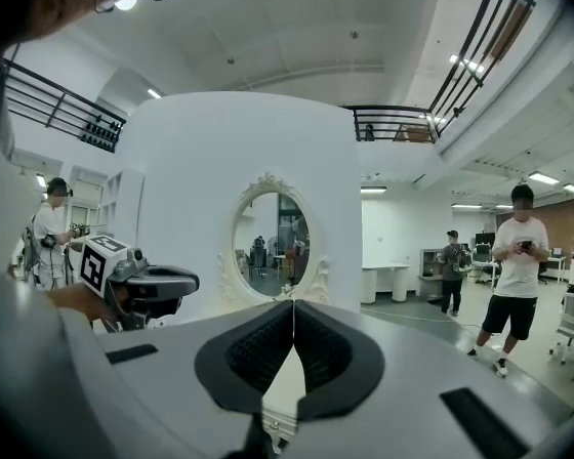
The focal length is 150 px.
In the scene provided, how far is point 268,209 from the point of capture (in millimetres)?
864

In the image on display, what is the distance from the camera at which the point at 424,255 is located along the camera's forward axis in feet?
8.702

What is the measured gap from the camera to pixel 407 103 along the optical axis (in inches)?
110.16

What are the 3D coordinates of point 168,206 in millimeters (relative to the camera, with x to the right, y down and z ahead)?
(-895, -171, 1017)

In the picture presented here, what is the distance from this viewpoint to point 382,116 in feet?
6.877

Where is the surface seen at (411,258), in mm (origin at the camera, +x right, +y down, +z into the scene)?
(2702, 649, 2780)

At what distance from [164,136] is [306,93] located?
15.153 ft

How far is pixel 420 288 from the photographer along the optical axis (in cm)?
269.2

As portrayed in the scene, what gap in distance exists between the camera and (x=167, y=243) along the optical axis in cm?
99.4

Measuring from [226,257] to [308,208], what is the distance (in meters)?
0.533

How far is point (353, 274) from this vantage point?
2.255 feet

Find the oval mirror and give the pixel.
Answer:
[271, 243]

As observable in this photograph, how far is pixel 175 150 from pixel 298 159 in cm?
107.9

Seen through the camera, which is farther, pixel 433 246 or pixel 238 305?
pixel 433 246

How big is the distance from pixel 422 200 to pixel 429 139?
1.421m

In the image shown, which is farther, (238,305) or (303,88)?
(303,88)

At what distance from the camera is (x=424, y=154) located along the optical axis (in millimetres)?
1807

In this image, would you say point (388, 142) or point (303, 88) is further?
point (303, 88)
